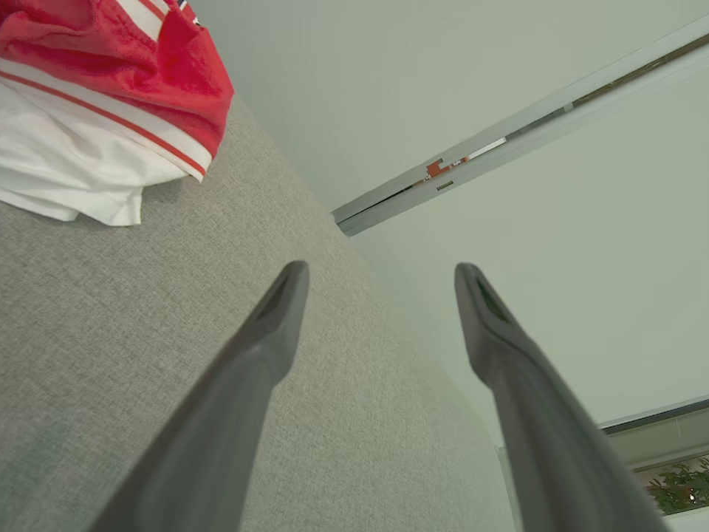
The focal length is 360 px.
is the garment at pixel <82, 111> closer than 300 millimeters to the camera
yes
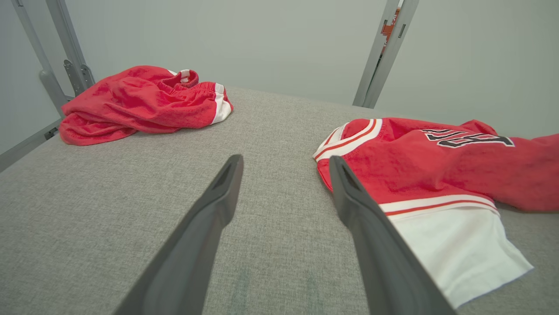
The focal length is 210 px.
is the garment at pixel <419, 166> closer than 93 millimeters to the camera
no
